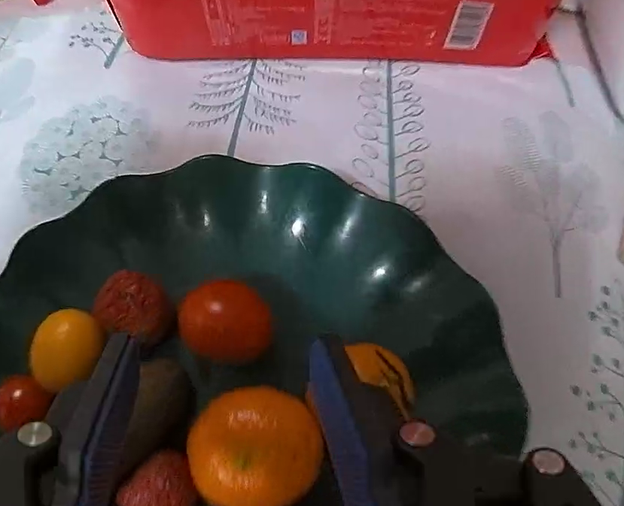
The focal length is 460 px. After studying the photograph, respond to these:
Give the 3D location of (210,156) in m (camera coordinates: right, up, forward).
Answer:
(-0.045, 0.043, 0.199)

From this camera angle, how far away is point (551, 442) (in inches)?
7.04

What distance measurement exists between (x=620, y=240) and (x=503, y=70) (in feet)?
0.44

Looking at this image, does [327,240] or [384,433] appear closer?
[384,433]

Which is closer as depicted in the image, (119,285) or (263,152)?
(119,285)

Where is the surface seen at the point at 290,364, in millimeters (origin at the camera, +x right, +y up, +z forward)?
(-8, -45, 184)

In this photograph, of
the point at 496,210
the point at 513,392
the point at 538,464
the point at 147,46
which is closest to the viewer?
the point at 538,464

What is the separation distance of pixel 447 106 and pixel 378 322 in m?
0.14

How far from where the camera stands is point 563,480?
7.0 cm

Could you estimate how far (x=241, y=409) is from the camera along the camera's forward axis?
14.3 cm

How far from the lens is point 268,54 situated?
260 mm

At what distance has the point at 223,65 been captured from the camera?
26.5 cm

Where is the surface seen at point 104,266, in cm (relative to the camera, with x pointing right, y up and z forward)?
(-9.3, -0.7, 19.2)

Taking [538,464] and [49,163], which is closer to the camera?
[538,464]

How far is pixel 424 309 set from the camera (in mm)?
185

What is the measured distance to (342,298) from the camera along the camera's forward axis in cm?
19.5

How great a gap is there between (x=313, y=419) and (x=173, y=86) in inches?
8.20

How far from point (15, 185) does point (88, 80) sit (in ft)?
0.29

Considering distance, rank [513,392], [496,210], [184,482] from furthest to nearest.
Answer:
[496,210]
[513,392]
[184,482]

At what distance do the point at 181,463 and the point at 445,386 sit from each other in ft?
0.34

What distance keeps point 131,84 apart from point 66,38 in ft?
0.29

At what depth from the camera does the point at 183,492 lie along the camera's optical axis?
139 millimetres

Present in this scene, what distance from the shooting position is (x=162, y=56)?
25.9 centimetres
